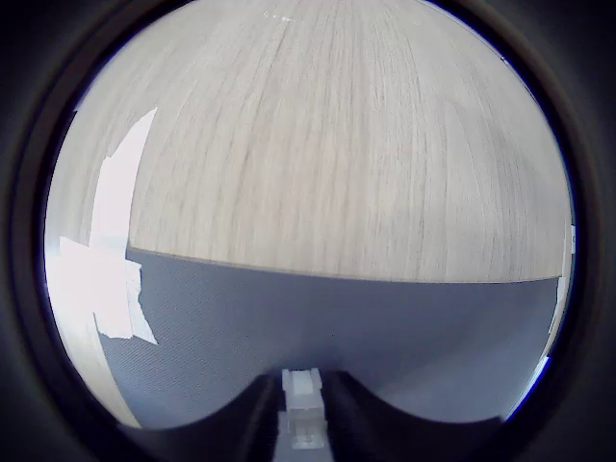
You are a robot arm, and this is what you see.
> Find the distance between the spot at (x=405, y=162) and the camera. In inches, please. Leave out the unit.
3.3
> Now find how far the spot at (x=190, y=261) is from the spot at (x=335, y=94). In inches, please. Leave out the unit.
2.9
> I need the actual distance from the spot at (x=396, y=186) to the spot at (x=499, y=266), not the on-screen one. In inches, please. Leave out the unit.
2.5
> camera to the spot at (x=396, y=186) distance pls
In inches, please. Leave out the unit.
3.3
